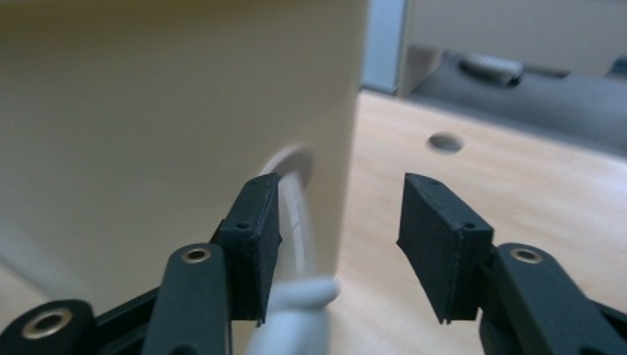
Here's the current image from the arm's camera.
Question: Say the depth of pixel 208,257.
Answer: About 6.5 cm

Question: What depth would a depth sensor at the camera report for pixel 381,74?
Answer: About 166.7 cm

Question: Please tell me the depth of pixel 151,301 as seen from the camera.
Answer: About 6.3 cm

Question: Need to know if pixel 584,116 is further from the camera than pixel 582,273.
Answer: Yes

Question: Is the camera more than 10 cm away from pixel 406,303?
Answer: Yes

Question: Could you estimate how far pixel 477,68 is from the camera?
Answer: About 184.5 cm

